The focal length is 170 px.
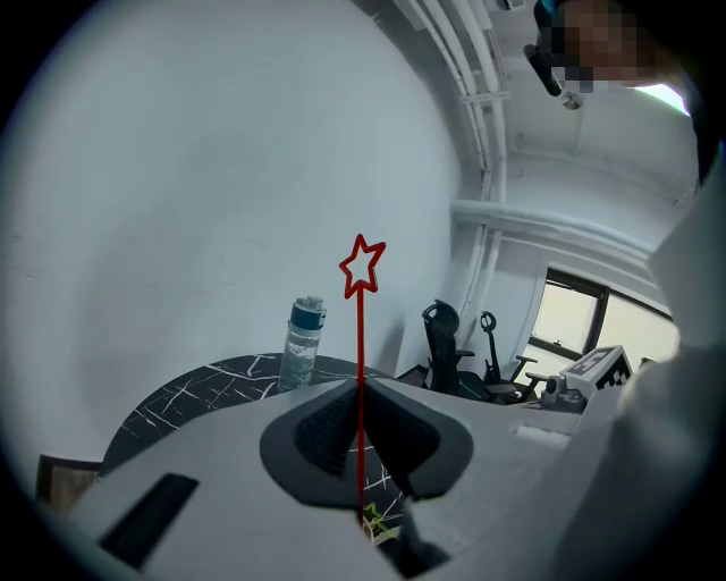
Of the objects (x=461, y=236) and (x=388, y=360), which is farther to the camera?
(x=461, y=236)

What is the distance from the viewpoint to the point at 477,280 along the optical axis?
1.670m

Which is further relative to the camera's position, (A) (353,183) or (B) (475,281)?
(B) (475,281)

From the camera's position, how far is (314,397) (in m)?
0.079

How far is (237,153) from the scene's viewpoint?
0.344 m

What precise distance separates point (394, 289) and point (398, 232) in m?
0.395

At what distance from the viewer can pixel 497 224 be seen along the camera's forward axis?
4.769 ft

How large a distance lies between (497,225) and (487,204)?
0.911ft

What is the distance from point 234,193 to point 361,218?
1.794ft

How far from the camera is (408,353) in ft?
5.777

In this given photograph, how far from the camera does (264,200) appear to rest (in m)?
0.460

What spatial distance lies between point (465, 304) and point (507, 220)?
3.231 feet

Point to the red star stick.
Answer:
[360,340]

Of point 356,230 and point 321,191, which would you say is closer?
point 321,191

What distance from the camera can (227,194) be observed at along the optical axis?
1.219 feet

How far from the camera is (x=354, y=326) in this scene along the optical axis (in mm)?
986

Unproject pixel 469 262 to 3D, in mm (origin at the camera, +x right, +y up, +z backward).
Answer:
(1226, 340, -1773)

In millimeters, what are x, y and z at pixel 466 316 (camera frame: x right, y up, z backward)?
(1157, -264, -1722)
